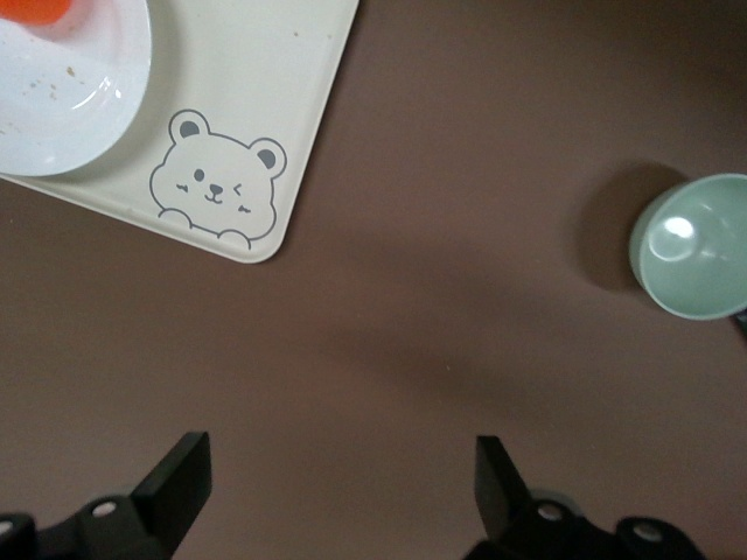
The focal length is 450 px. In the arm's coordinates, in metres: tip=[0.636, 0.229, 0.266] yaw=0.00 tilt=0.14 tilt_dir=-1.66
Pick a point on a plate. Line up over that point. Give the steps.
Plate: at (76, 72)
Where the gripper would land: (365, 274)
Offset right in the image ~ -0.238 m
Offset up in the image ~ 0.177 m
Image right, in the arm's axes = (cos(yaw), sin(yaw)) = (cos(0.00), sin(0.00)) = (1.000, 0.000)
Image up, in the arm's axes = (-sin(yaw), cos(yaw)) = (0.000, 1.000)
Move = offset right * image right + offset up * image up = -0.238 * (1.000, 0.000) + 0.177 * (0.000, 1.000) = (-0.238, 0.177) m
Target = tip + move = (0.636, 0.229) + (-0.238, 0.177) = (0.398, 0.406) m
Length of the move = sqrt((-0.238)**2 + 0.177**2) = 0.297 m
Lined up to begin with (within 0.02 m)? 0.297 >= 0.02, so no
